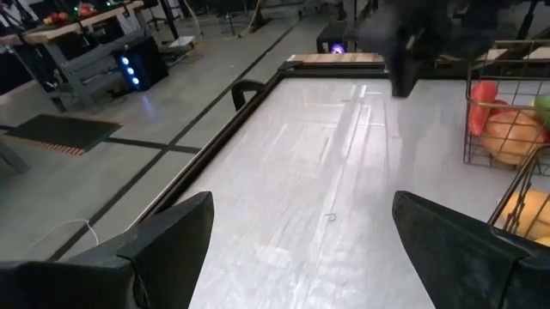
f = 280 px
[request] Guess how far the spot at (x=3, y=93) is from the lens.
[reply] ~345.7 cm
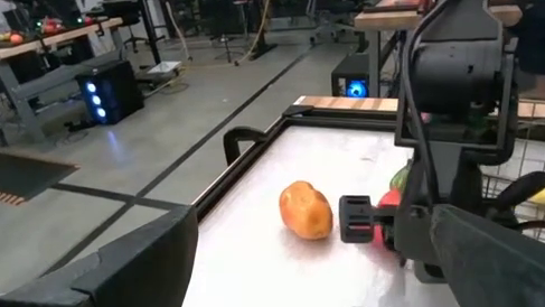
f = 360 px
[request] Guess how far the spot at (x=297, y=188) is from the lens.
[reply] ~50.7 cm
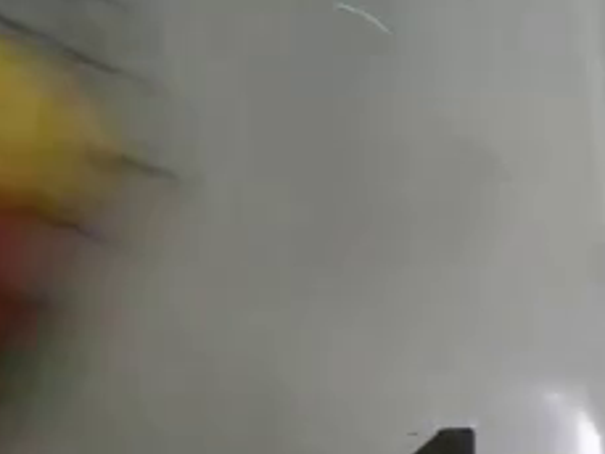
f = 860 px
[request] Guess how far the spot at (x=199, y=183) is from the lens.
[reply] ~29.6 cm
